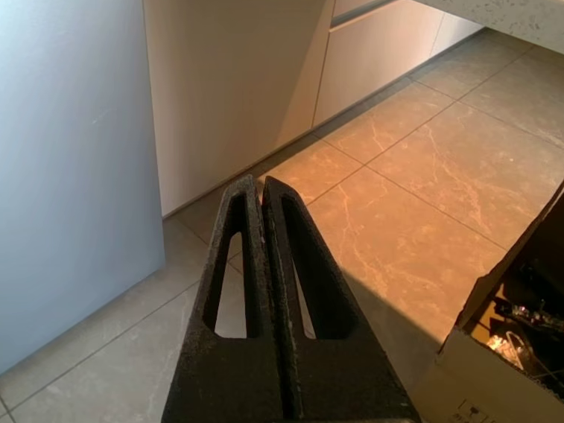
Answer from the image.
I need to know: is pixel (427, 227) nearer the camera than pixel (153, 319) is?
No.

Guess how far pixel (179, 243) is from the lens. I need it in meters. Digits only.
1.23

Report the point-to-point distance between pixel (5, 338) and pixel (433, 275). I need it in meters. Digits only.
1.00

